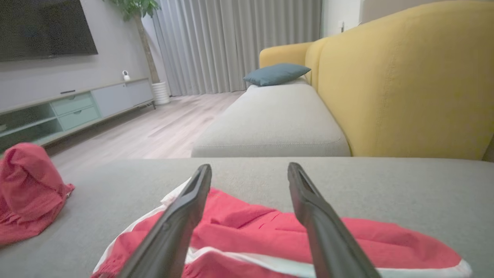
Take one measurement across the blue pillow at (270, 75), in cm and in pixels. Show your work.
Real span ≈ 51.3 cm
Endpoints: (248, 81), (306, 67)
Apparent span = √((306 − 248)² + (81 − 67)²) = 60 px
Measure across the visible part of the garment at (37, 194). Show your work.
Real span ≈ 15.8 cm
Endpoints: (37, 145), (37, 234)
Apparent span = 234 − 145 = 89 px
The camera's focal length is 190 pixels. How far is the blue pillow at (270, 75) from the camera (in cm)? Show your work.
Depth = focal length × real span / apparent span = 190 × 51.3 / 60 = 162.4 cm
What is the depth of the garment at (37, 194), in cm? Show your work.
Depth = focal length × real span / apparent span = 190 × 15.8 / 89 = 33.7 cm
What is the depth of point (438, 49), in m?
0.381
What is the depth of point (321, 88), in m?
1.269
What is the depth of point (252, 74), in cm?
177.9
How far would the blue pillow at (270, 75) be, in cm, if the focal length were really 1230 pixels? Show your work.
Depth = focal length × real span / apparent span = 1230 × 51.3 / 60 = 1051.7 cm
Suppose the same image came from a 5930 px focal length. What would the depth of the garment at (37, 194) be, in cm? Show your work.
Depth = focal length × real span / apparent span = 5930 × 15.8 / 89 = 1052.7 cm
